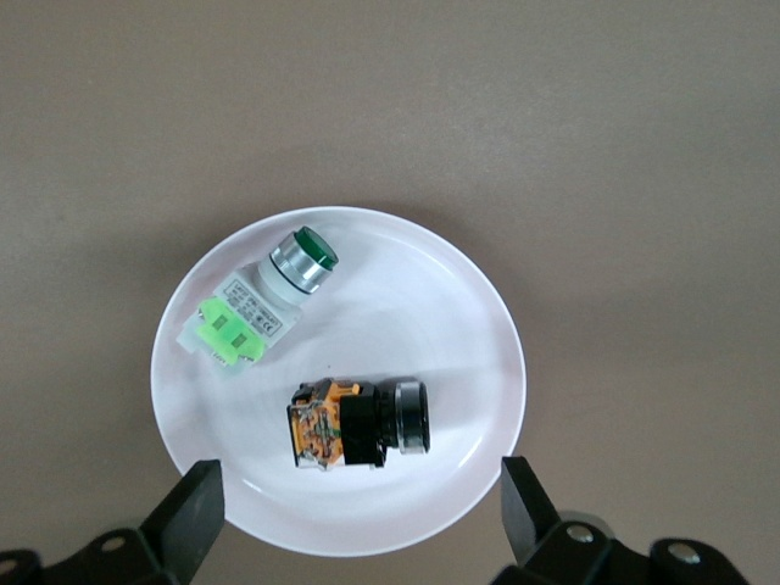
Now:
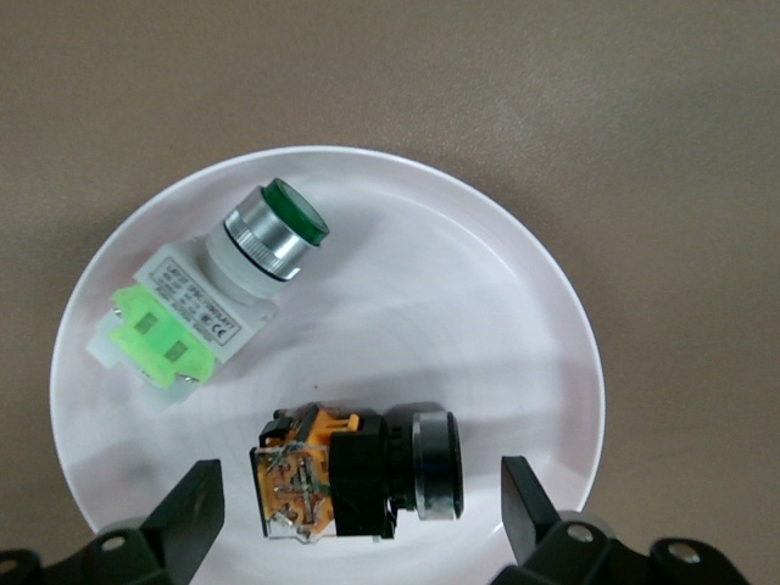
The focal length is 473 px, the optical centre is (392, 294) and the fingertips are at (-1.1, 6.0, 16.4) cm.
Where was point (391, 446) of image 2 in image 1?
[381, 404]
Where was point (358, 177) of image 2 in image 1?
[358, 223]
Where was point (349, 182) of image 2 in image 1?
[352, 226]
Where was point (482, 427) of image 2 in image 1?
[443, 391]
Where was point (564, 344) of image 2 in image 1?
[499, 336]
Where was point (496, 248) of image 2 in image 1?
[452, 270]
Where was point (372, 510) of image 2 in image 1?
[368, 446]
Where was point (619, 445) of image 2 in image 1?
[543, 407]
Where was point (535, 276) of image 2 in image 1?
[479, 289]
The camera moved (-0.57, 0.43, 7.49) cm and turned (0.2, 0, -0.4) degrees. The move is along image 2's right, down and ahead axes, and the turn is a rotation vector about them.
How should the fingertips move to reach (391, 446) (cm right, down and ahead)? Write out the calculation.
In image 1: (381, 404)
Lens distortion: small
Without the rotation = (381, 404) rotated by (-0.2, 0, 0.4) degrees = (380, 406)
Shift in y = 406 - 446 = -40 px
Pixels from centre = 406 - 294 = 112 px
Depth = (focal length * move down - pixels from centre * move ahead) / shift = (473 * 0.43 - 112 * 7.49) / (-40) = (203.39 - 838.88) / (-40) = -635.49 / (-40) = 15.9 cm
Right of the camera = (x - centre x) * depth / focal length = (391 - 392) * 15.9 / 473 = 0.0 cm
Down from the camera = (y - centre y) * depth / focal length = (446 - 294) * 15.9 / 473 = 5.1 cm
Offset = (right, down, depth) - fingertips = (0.0, 5.1, 15.9) - (-1.1, 6.0, 16.4) = (1.1, -0.9, -0.5) cm
Between the fingers? yes
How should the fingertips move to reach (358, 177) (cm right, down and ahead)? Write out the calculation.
In image 1: (358, 223)
Lens distortion: small
Without the rotation = (358, 223) rotated by (-0.2, 0, 0.4) degrees = (359, 224)
Shift in y = 224 - 177 = 47 px
Pixels from centre = 224 - 294 = -70 px
Depth = (focal length * move down - pixels from centre * move ahead) / shift = (473 * 0.43 - (-70) * 7.49) / 47 = (203.39 - (-524.3)) / 47 = 727.69 / 47 = 15.5 cm
Right of the camera = (x - centre x) * depth / focal length = (358 - 392) * 15.5 / 473 = -1.1 cm
Down from the camera = (y - centre y) * depth / focal length = (177 - 294) * 15.5 / 473 = -3.8 cm
Offset = (right, down, depth) - fingertips = (-1.1, -3.8, 15.5) - (-1.1, 6.0, 16.4) = (0.0, -9.8, -0.9) cm
Between the fingers? no
